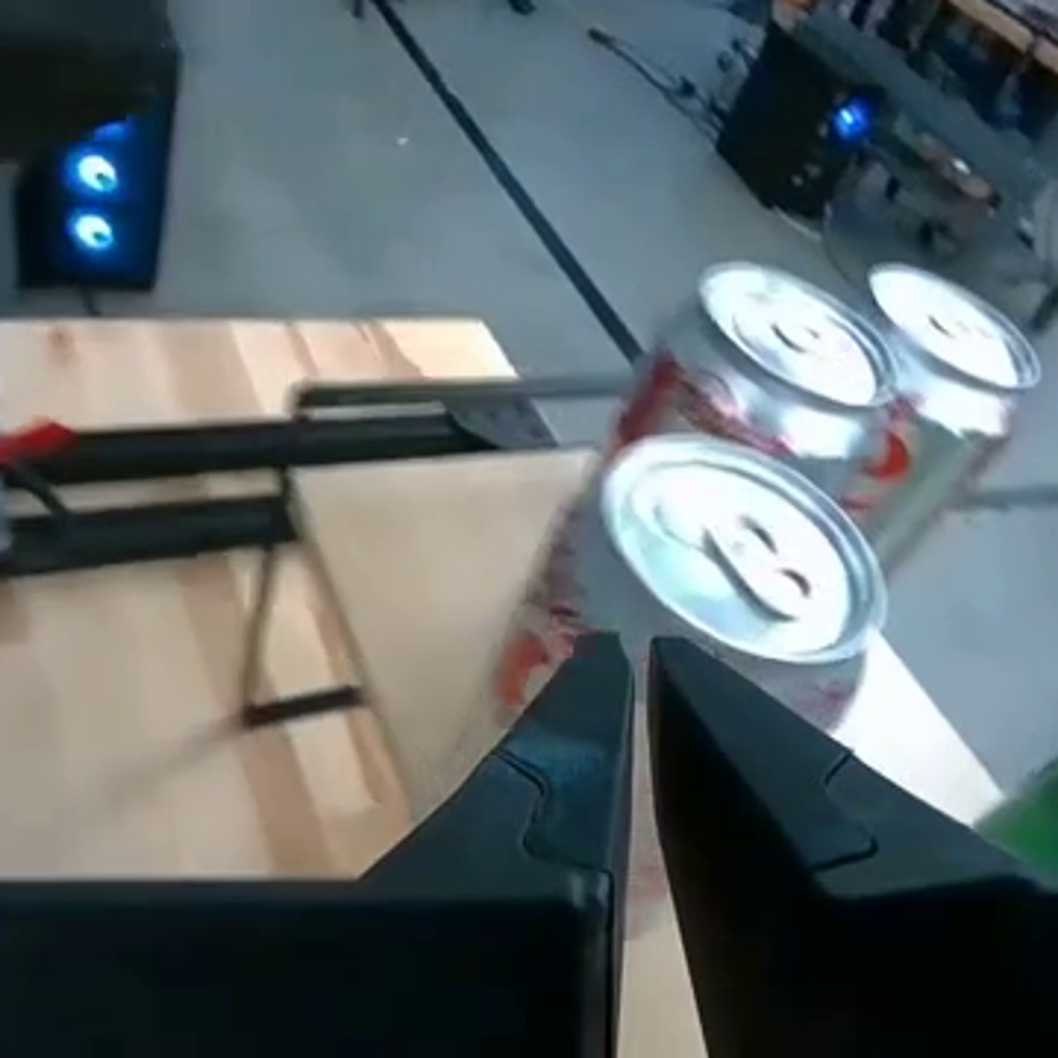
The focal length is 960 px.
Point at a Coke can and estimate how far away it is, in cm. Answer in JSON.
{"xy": [968, 368], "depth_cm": 26.0}
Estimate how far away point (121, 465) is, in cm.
46.3
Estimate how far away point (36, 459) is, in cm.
44.0
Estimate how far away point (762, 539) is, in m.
0.175
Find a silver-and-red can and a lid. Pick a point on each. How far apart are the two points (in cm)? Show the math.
Silver-and-red can: at (765, 371), depth ≈ 22.4 cm
Lid: at (739, 545), depth ≈ 17.1 cm
Gap in the image plane ≈ 4.2 cm
Depth gap = 22.4 − 17.1 = 5.3 cm
Straight-line distance = √(gap in the image plane² + depth gap²) = √(4.2² + 5.3²) = 6.8 cm
